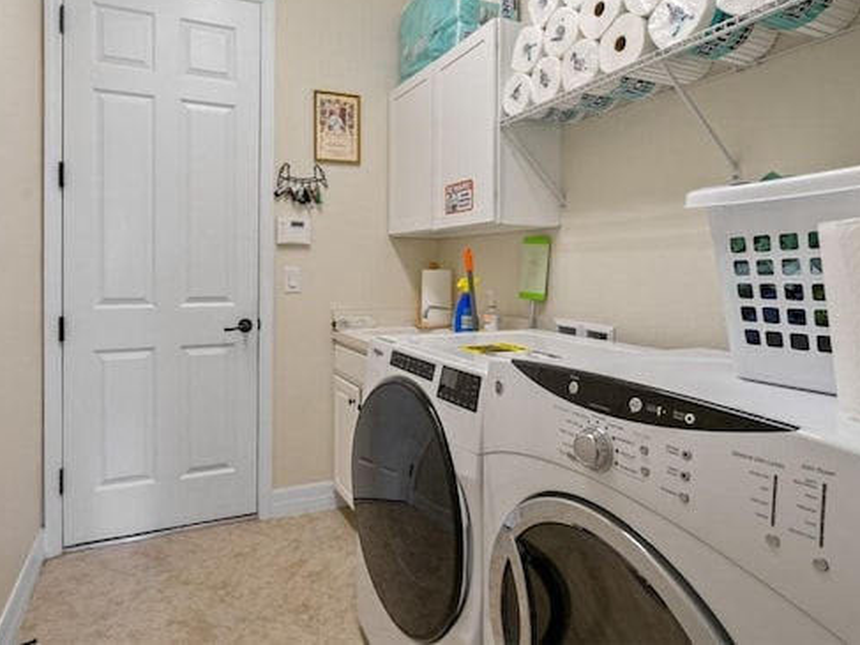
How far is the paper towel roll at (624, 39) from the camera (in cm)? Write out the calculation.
Endpoints: (624, 13), (623, 69)
Real size ≈ 14.6 cm
Size in the image = sqrt((624 - 623)^2 + (69 - 13)^2) = 56 px
Focal length ≈ 500 px
Depth = focal length * real size / size in the image = 500 * 14.6 / 56 = 130.4 cm
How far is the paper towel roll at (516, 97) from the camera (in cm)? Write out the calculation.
Endpoints: (516, 72), (516, 115)
Real size ≈ 14.5 cm
Size in the image = 115 - 72 = 43 px
Depth = focal length * real size / size in the image = 500 * 14.5 / 43 = 168.6 cm
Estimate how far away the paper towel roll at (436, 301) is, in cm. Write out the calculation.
Endpoints: (436, 267), (435, 328)
Real size ≈ 30.6 cm
Size in the image = sqrt((436 - 435)^2 + (328 - 267)^2) = 61 px
Depth = focal length * real size / size in the image = 500 * 30.6 / 61 = 250.8 cm
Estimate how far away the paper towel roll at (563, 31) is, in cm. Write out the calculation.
Endpoints: (560, 7), (560, 57)
Real size ≈ 15.4 cm
Size in the image = 57 - 7 = 50 px
Depth = focal length * real size / size in the image = 500 * 15.4 / 50 = 154.0 cm
